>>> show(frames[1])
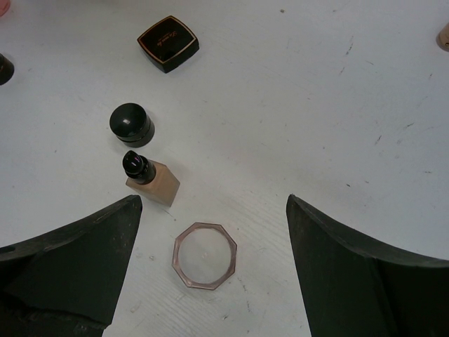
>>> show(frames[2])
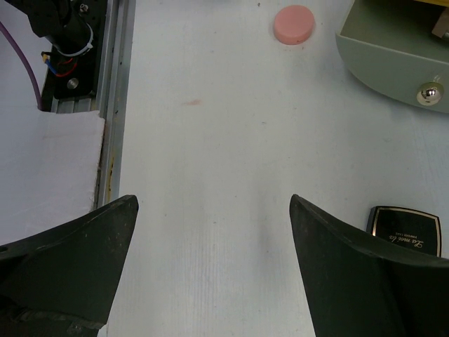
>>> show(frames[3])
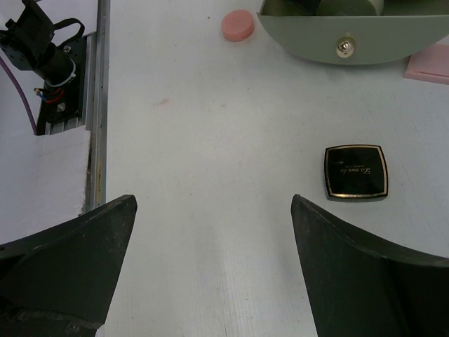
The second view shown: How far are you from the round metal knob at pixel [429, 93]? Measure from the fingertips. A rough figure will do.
~10 inches

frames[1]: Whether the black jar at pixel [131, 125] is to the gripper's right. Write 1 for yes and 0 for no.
0

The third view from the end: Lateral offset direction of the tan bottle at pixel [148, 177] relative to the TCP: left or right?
left

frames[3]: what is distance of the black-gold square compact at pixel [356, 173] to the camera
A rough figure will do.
~12 inches

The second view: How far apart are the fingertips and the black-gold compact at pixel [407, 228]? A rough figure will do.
~10 inches

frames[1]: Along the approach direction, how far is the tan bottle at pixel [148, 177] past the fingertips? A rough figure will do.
~3 inches

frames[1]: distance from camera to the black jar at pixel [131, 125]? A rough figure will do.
~13 inches

